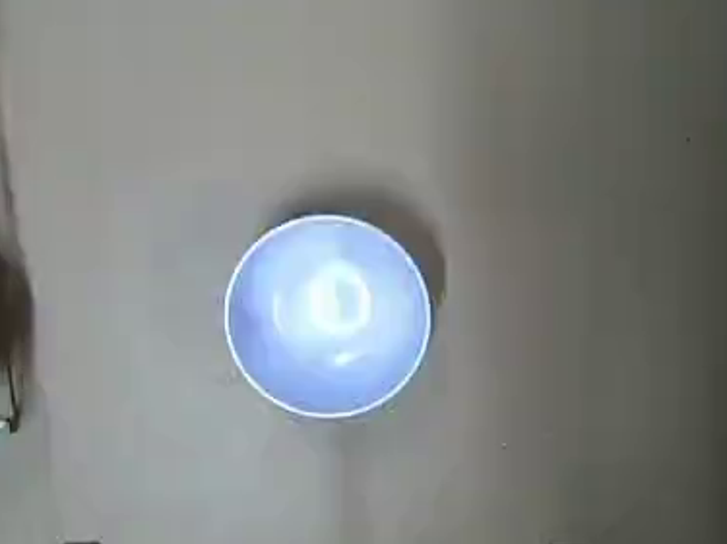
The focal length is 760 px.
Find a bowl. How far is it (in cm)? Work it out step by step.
Pixel: (324, 302)
Endpoints: (225, 316), (431, 316)
Span in pixels = 431 − 225 = 206 px
Actual span ≈ 13.9 cm
Distance = focal length × actual span / span in pixels = 760 × 13.9 / 206 = 51.3 cm
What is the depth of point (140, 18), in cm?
51.3
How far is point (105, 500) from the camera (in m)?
0.577
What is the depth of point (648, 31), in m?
0.509
